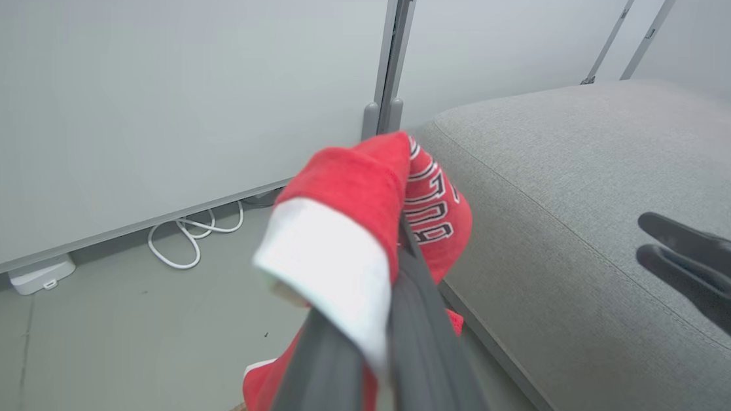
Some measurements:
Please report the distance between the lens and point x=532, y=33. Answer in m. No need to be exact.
0.90 meters
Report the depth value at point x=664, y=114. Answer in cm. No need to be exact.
60 centimeters
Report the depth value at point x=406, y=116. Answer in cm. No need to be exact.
88 centimeters
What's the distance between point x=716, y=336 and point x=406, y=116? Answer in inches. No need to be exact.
29 inches
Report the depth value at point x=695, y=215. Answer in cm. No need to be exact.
37 centimeters
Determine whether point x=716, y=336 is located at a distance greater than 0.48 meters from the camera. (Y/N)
N
